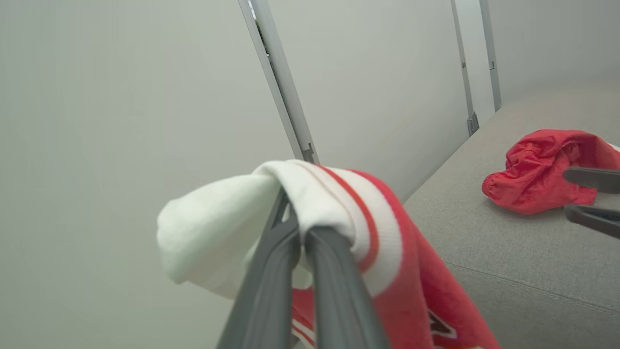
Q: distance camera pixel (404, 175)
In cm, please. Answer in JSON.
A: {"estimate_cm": 110.6}
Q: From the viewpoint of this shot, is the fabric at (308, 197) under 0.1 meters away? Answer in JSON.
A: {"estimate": true}
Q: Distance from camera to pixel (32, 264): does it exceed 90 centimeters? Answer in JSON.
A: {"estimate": false}
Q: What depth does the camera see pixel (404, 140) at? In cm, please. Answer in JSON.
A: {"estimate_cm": 108.7}
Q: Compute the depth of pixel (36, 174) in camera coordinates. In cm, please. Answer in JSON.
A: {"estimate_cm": 41.3}
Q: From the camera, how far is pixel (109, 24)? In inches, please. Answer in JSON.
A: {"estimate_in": 18.0}
